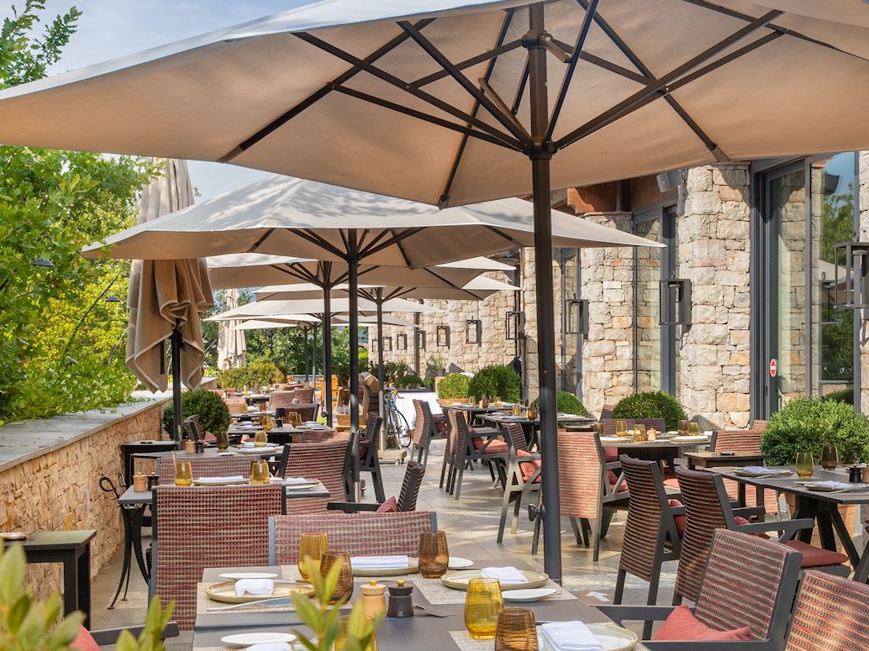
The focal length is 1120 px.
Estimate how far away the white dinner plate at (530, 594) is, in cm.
309.8
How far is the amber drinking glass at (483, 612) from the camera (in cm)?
259.4
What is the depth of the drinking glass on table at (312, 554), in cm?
316.8
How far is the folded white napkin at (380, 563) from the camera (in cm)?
346.3
